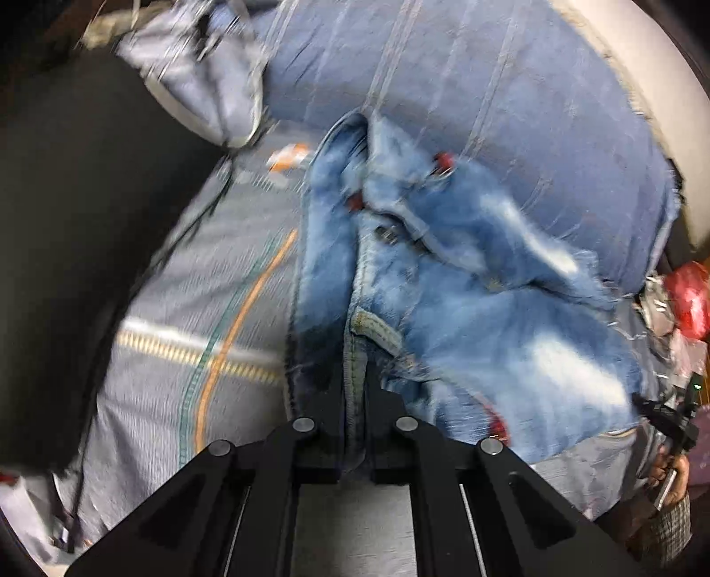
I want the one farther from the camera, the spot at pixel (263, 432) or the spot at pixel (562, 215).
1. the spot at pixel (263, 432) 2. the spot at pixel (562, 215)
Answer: 2.
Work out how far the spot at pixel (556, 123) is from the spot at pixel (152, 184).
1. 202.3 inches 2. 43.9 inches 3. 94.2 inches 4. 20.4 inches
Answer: 4.
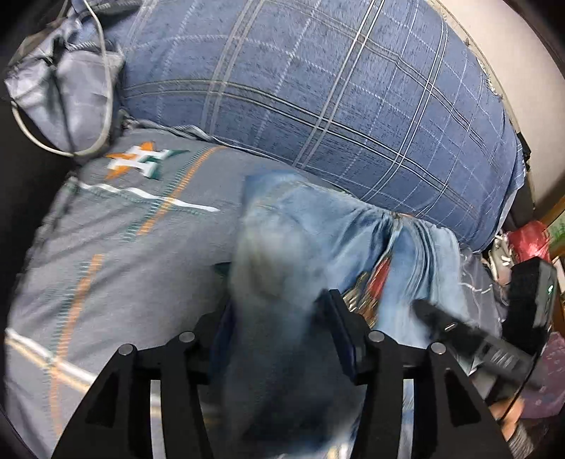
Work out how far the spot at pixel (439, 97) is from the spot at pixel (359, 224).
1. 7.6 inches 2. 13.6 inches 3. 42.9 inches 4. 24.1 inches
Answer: 2.
